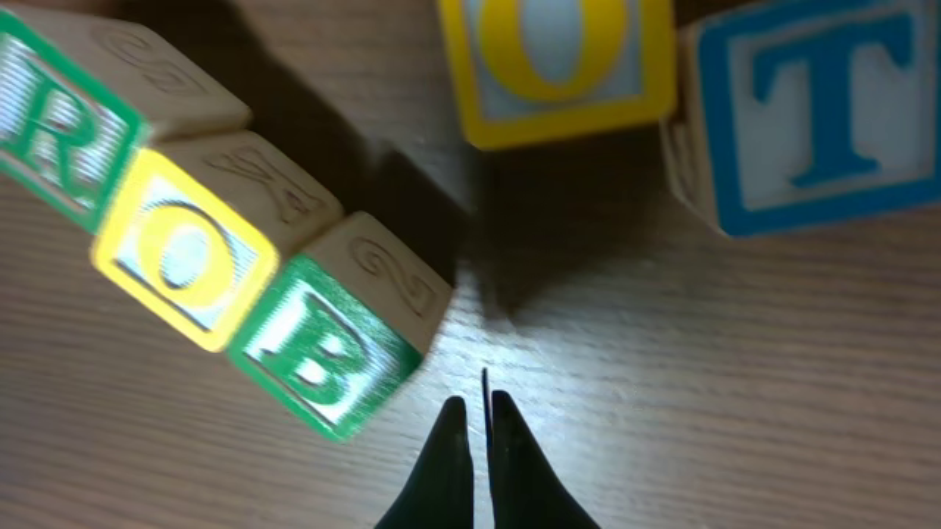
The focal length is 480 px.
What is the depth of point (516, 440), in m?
0.07
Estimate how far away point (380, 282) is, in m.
0.09
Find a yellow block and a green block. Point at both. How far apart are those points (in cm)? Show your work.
Yellow block: pixel (181, 252), depth ≈ 8.6 cm
Green block: pixel (315, 347), depth ≈ 8.8 cm
Gap across the image ≈ 3.0 cm
Depth gap = 8.8 − 8.6 = 0.2 cm
Distance = √(gap across the image² + depth gap²) = √(3.0² + 0.2²) = 3.0 cm
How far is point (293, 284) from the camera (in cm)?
8.5
